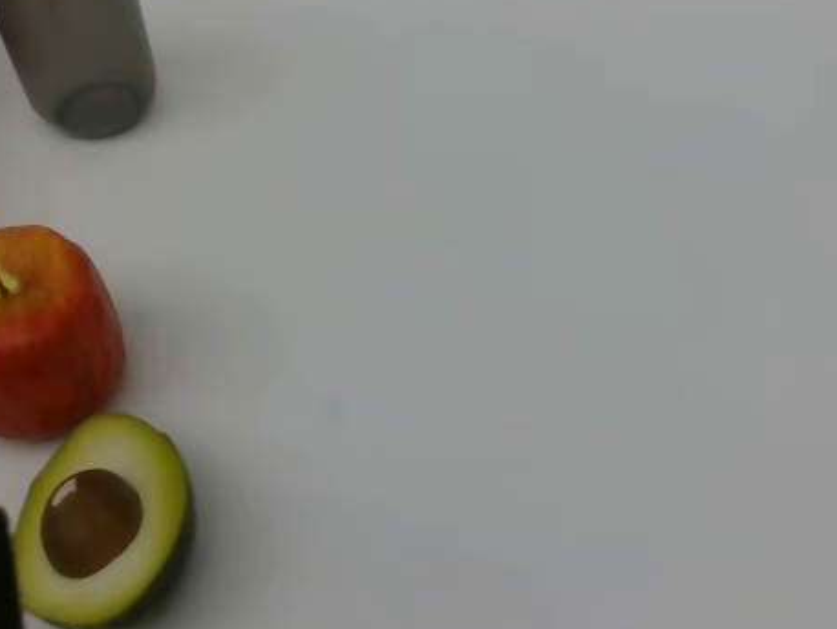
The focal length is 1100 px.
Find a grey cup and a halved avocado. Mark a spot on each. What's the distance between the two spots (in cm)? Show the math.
Grey cup: pixel (61, 13), depth ≈ 51.3 cm
Halved avocado: pixel (103, 518), depth ≈ 36.9 cm
Gap across the image ≈ 21.1 cm
Depth gap = 51.3 − 36.9 = 14.4 cm
Straight-line distance = √(gap across the image² + depth gap²) = √(21.1² + 14.4²) = 25.5 cm
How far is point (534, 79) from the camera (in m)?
0.605
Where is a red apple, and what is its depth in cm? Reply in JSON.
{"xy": [19, 328], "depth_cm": 40.1}
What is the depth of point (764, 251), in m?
0.513
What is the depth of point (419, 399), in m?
0.458
